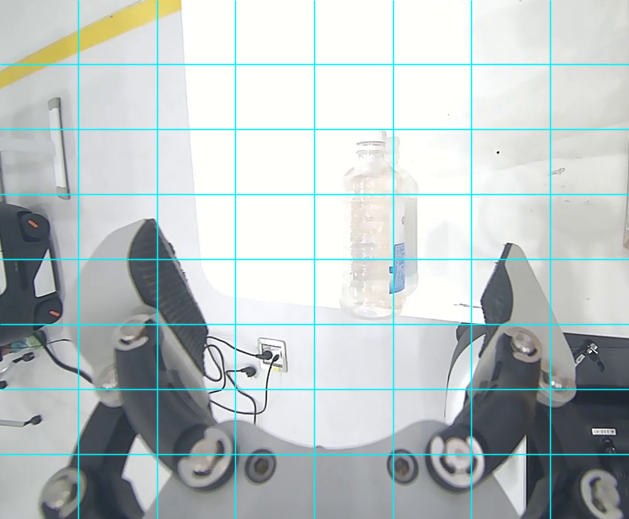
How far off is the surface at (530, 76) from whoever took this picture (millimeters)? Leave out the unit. 270
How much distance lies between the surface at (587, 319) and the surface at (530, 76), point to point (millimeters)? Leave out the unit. 226
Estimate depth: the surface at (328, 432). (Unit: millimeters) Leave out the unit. 1166
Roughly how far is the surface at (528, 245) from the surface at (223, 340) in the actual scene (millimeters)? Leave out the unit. 1163
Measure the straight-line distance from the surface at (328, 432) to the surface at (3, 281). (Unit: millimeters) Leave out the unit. 1568
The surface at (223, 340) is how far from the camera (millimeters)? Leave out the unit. 1283
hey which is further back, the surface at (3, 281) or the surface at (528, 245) surface at (3, 281)
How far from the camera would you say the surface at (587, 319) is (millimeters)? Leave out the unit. 287
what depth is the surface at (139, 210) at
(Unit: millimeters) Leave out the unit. 1335
